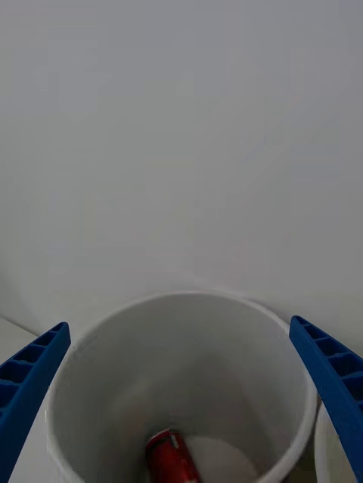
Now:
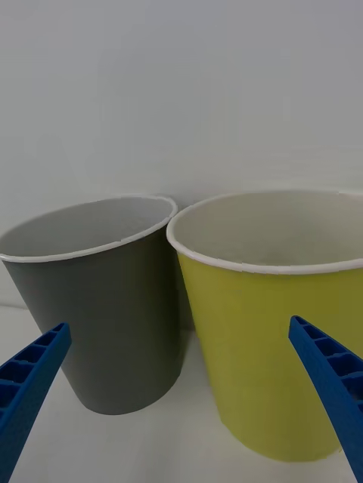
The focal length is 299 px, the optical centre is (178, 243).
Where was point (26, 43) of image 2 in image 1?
[113, 85]
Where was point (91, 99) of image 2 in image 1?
[193, 168]
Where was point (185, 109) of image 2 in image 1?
[344, 210]
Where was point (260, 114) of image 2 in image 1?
out of view
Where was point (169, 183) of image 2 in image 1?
[292, 296]
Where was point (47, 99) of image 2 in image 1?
[133, 156]
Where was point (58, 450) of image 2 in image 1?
out of view
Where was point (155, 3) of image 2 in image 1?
[329, 43]
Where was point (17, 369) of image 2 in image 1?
on the gripper
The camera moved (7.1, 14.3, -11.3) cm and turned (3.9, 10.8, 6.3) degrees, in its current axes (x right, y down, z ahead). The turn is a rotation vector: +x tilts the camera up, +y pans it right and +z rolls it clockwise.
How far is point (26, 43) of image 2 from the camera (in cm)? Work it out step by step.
In image 1: (113, 85)
Lens distortion: too large to triangulate
Depth by eye ≈ 39.1 cm
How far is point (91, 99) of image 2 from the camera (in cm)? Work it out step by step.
In image 1: (193, 168)
Lens distortion: small
Corrected for the turn = (193, 168) rotated by (-3.9, -10.8, -6.3) degrees = (129, 191)
Shift in y = 191 - 99 = 92 px
Pixels from centre = 191 - 243 = -52 px
Depth = (focal length · move down - pixels from centre · move ahead) / shift = (299 · 14.3 - (-52) · (-11.3)) / 92 = (4275.7 - 587.6) / 92 = 3688.1 / 92 = 40.1 cm
